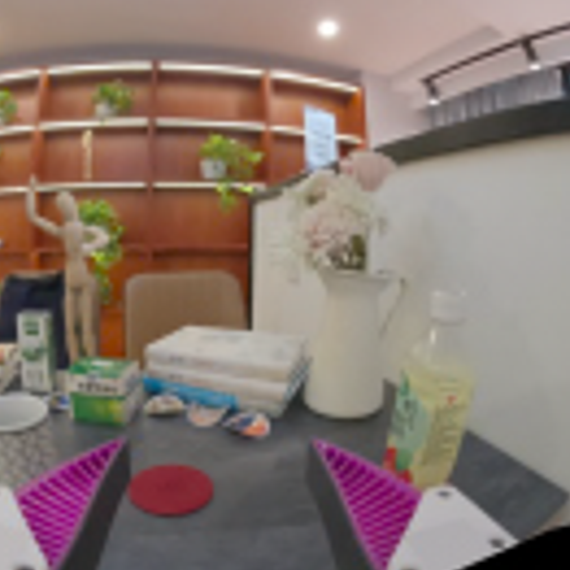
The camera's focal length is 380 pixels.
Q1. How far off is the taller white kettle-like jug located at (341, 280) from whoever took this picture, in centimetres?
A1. 50 centimetres

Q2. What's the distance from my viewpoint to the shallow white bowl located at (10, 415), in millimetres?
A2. 286 millimetres

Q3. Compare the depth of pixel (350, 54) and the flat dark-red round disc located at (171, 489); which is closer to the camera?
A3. The flat dark-red round disc located at (171, 489)

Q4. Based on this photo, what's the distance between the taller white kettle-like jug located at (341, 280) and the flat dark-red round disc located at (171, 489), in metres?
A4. 0.33 metres

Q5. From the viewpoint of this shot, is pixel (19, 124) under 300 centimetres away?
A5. Yes

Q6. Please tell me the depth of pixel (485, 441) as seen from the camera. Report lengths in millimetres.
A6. 416 millimetres

